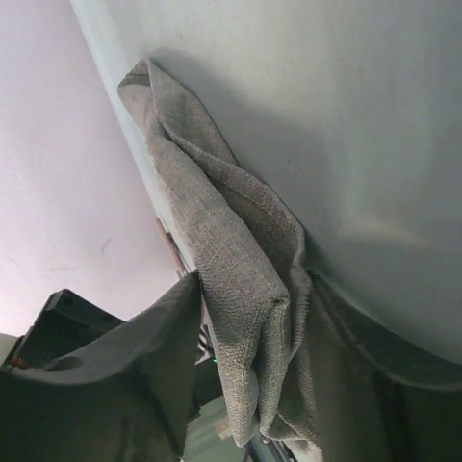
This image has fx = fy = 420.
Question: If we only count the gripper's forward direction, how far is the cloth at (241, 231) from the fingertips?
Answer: 6 mm

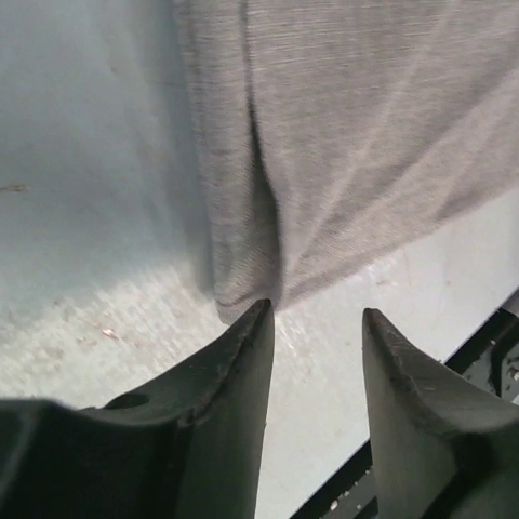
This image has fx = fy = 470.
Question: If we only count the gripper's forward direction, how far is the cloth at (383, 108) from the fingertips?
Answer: 84 mm

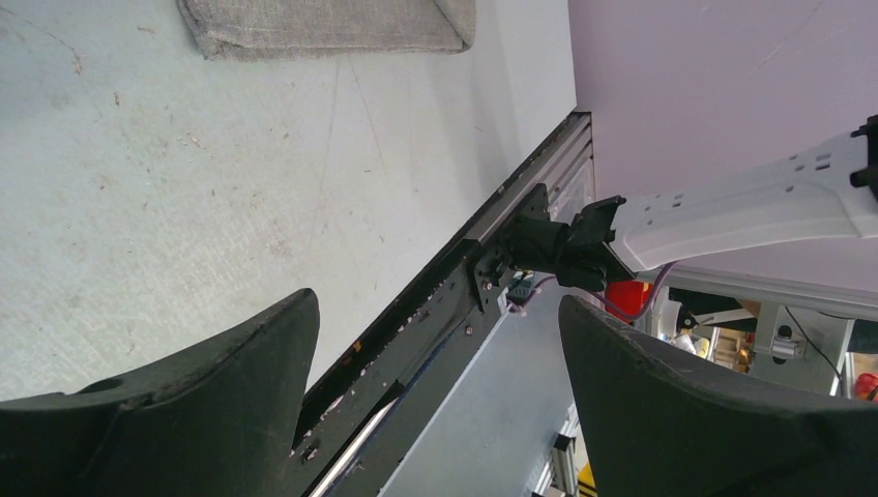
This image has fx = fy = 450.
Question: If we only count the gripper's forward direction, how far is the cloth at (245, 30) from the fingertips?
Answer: 177 mm

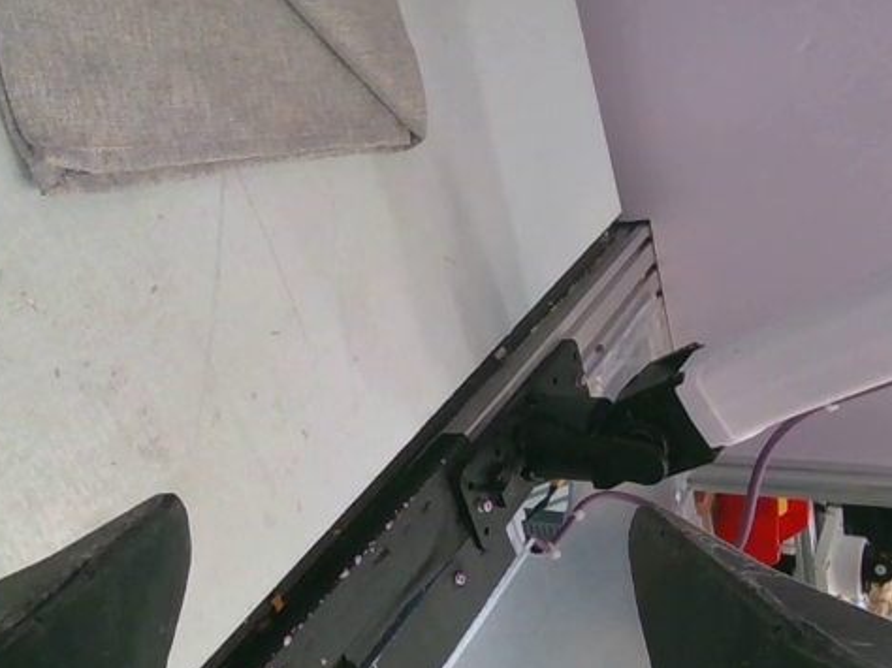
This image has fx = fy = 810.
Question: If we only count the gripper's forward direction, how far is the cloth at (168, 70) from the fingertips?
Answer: 279 mm

